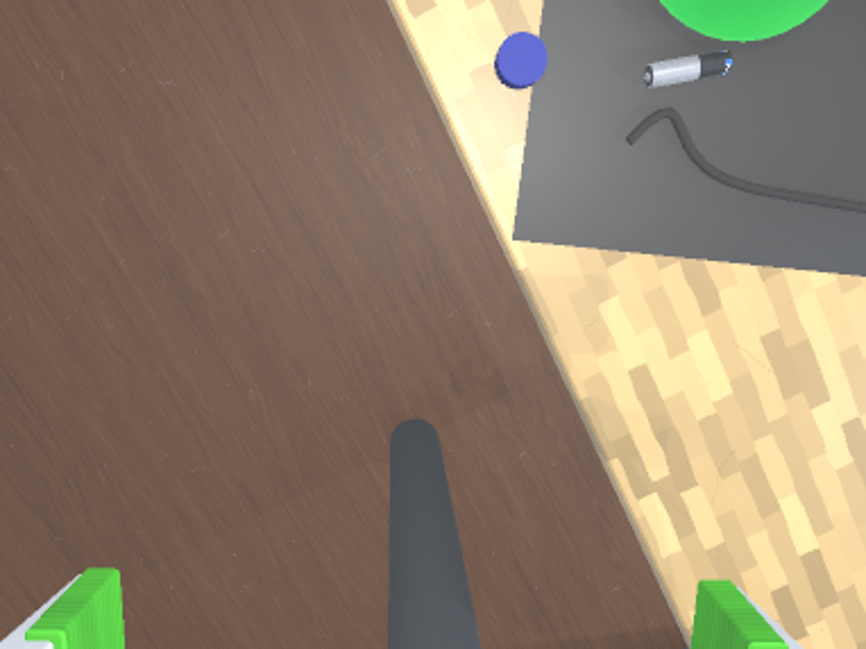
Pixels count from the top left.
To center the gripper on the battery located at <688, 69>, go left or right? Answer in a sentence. To bring the tool in line with the battery located at <688, 69>, nudge it right.
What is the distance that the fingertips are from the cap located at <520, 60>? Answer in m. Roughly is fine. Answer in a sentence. The Euclidean distance from the gripper fingertips to the cap located at <520, 60> is 0.35 m.
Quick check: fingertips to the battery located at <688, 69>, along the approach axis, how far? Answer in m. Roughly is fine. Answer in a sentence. Along the gripper's pointing direction, the battery located at <688, 69> lies ahead of the fingertips by 0.30 m.
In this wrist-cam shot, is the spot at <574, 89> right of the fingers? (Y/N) Y
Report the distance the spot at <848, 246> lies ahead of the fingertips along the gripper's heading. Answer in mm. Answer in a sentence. The along-axis distance from the fingertips to the spot at <848, 246> works out to 319 mm.
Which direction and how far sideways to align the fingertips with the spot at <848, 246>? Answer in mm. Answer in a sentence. The left-right offset of the spot at <848, 246> with respect to the end effector is 298 mm to the right.
